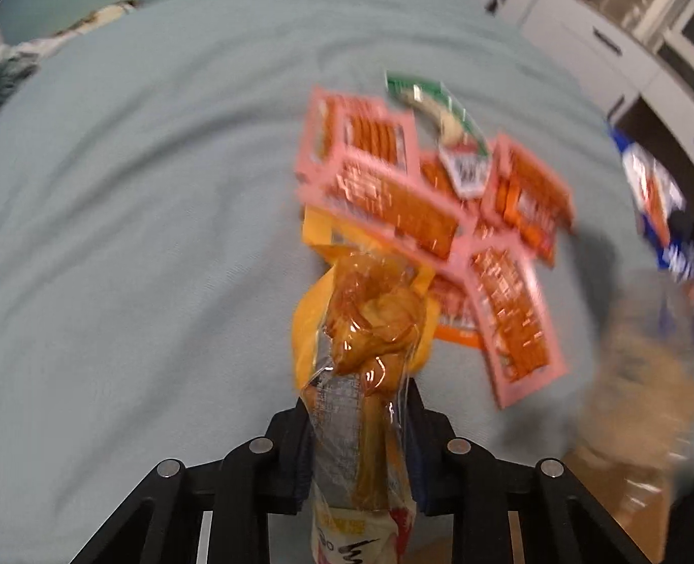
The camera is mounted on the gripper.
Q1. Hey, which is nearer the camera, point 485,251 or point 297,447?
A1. point 297,447

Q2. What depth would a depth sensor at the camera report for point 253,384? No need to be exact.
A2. 0.15 m

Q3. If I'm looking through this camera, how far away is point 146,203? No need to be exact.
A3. 0.18 m

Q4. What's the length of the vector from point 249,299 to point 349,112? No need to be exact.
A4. 0.17 m

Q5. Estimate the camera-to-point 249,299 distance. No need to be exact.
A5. 0.16 m

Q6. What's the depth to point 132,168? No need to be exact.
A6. 0.19 m

